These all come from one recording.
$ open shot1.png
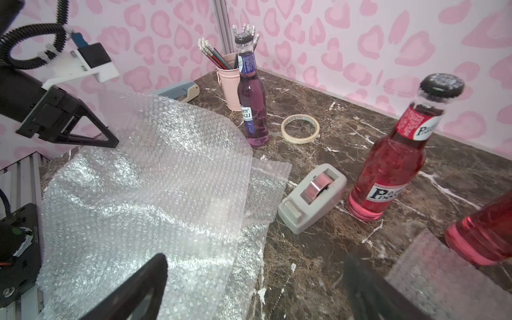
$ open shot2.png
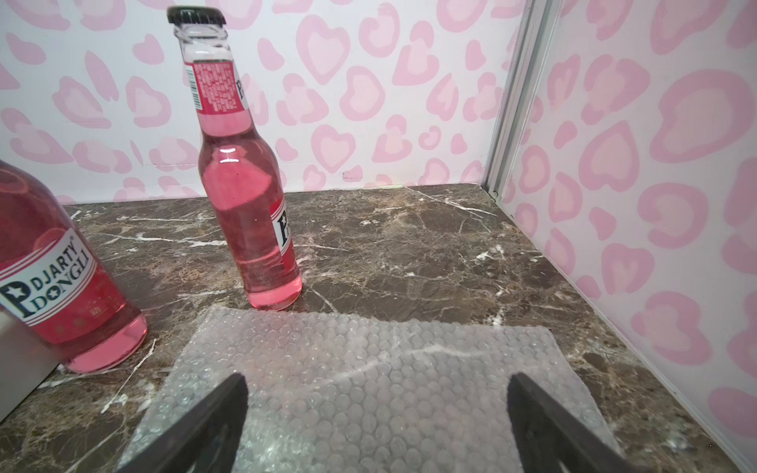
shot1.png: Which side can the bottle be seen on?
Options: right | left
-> right
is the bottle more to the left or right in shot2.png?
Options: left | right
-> left
